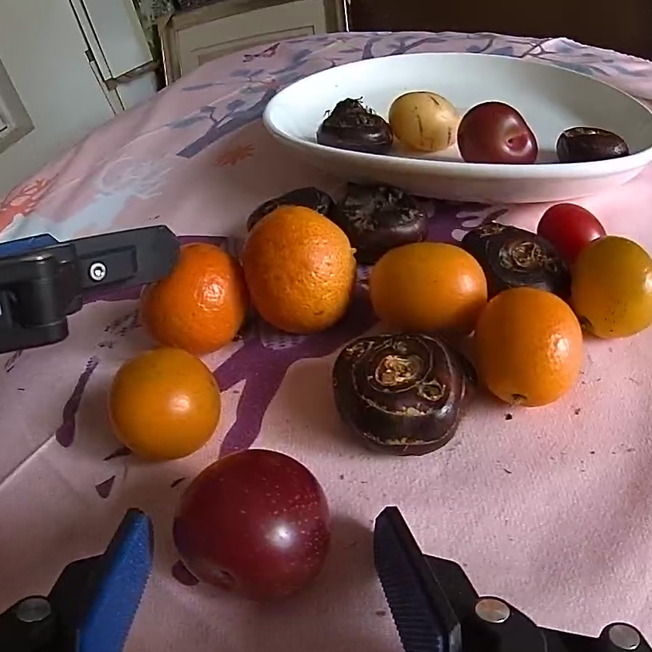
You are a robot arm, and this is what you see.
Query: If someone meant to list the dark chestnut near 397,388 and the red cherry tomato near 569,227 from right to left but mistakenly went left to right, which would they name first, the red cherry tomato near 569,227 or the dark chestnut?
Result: The dark chestnut.
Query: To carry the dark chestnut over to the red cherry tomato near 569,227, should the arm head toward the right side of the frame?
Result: Yes.
